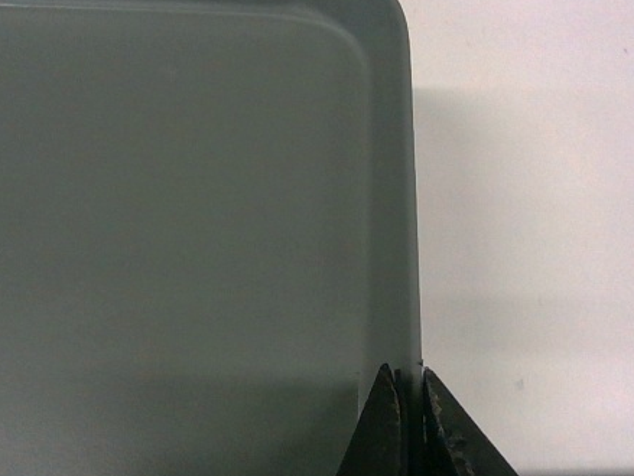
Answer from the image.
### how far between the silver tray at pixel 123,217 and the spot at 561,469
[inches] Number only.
4.9

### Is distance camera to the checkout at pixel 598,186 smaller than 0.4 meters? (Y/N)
Y

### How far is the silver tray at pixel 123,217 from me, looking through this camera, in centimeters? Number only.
12.9

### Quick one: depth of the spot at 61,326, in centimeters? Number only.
11.5

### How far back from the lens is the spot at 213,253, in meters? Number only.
0.125

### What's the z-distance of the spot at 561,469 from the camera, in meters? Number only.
0.144

